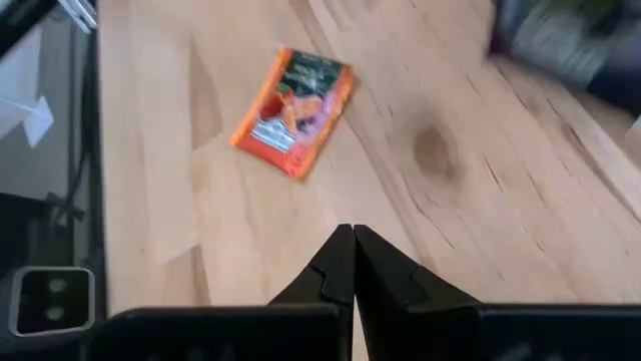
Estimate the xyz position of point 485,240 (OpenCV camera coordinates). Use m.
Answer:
(0.070, 0.026, 0.143)

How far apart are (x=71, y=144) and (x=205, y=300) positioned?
0.241 meters

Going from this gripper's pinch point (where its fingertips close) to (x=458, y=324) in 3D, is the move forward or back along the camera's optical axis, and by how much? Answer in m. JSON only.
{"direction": "back", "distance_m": 0.070}

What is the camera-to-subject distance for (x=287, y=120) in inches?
7.96

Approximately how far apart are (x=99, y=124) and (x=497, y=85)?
1.104 ft

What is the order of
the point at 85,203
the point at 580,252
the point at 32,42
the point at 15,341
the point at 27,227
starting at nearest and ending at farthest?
the point at 580,252, the point at 15,341, the point at 27,227, the point at 85,203, the point at 32,42

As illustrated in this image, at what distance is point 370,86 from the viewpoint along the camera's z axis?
190 millimetres

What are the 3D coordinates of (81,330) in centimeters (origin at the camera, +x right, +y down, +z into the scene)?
(-16.4, 10.0, 21.4)

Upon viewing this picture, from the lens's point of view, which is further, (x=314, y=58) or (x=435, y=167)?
(x=314, y=58)

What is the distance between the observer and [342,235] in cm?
9.5

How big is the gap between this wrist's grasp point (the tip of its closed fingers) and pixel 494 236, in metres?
0.071

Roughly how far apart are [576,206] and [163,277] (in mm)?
238

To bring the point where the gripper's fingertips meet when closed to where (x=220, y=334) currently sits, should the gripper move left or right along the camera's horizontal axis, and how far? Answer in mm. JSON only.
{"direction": "left", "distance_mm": 22}

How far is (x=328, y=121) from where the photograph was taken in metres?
0.193

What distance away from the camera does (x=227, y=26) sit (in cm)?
26.4

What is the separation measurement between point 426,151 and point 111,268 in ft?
0.799

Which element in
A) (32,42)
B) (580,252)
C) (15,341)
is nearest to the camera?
(580,252)

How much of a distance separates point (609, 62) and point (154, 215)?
0.923ft

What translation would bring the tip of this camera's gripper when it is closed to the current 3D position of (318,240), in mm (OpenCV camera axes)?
(-15, 14, 68)

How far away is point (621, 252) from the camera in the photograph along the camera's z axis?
0.122m

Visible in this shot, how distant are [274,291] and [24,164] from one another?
1.160 feet

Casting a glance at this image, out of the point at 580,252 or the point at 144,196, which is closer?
the point at 580,252

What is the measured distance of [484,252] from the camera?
0.142 meters

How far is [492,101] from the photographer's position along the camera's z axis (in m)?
0.158

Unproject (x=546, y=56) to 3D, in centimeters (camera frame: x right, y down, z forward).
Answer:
(10.4, -5.9, 15.2)

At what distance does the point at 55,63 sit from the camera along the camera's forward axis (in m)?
0.389
